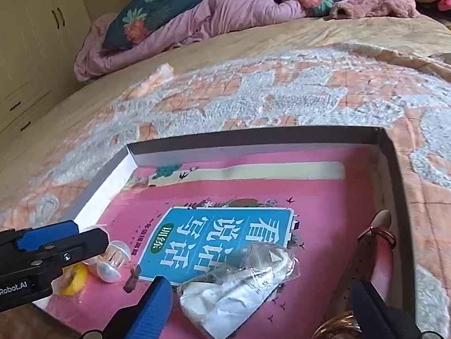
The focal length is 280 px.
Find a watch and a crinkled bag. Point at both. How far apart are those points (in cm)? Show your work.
Watch: at (337, 338), depth ≈ 13.1 cm
Crinkled bag: at (236, 288), depth ≈ 15.6 cm
Offset in the image plane ≈ 5.8 cm
Depth offset = 15.6 − 13.1 = 2.5 cm
Total distance = √(offset in the image plane² + depth offset²) = √(5.8² + 2.5²) = 6.3 cm
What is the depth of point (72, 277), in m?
0.207
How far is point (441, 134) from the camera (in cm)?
27.3
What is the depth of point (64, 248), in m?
0.146
